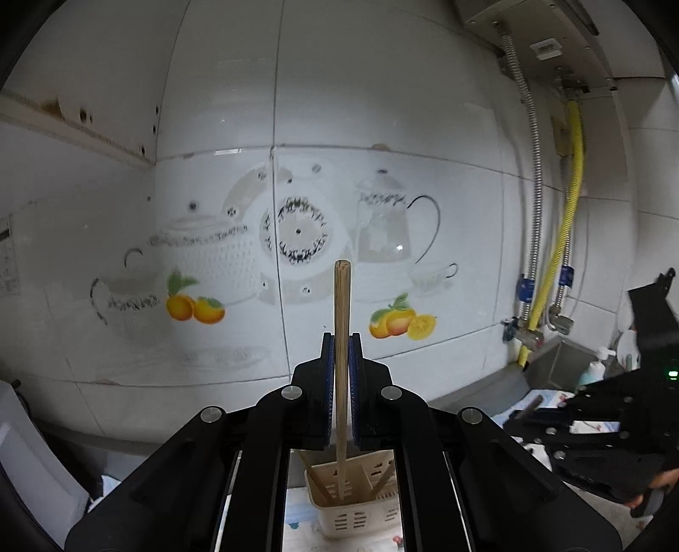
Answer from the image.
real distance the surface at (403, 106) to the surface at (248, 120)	18 cm
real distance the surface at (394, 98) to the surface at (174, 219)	28 cm
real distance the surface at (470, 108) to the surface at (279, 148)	28 cm
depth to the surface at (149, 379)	23 cm
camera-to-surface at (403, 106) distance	26 cm
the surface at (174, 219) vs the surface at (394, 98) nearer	the surface at (174, 219)
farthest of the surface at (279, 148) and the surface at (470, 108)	the surface at (470, 108)
